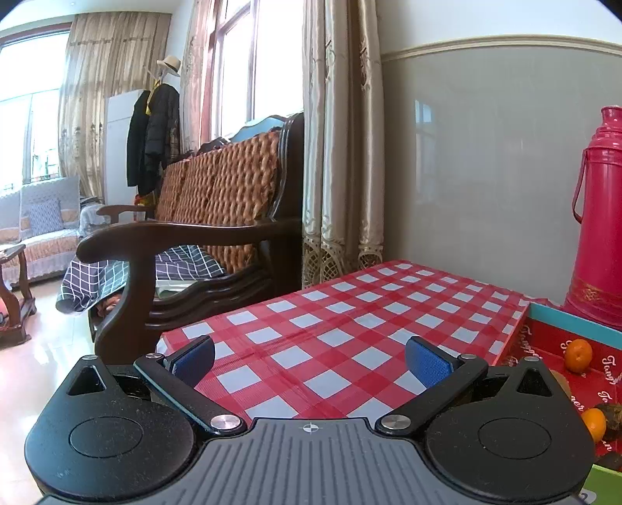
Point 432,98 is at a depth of 22 inches.
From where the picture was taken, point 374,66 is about 22 inches away.
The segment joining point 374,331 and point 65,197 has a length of 124 inches.
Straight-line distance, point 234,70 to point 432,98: 53 inches.
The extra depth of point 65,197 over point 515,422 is 79 inches.
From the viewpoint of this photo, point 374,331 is 14 inches away.
